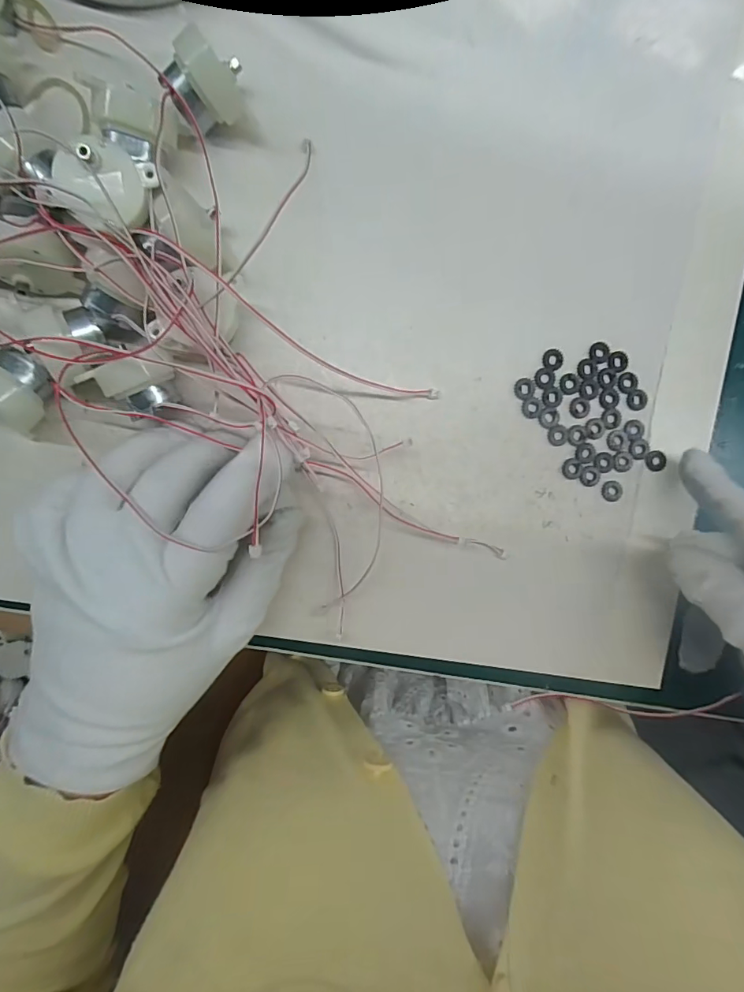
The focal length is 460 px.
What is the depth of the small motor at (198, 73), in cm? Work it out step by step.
Endpoints: (178, 35), (237, 122)
Actual size ≈ 4.5 cm
Size in the image = √((237 − 178)² + (122 − 35)²) = 105 px
Depth = focal length × actual size / size in the image = 460 × 4.5 / 105 = 19.7 cm
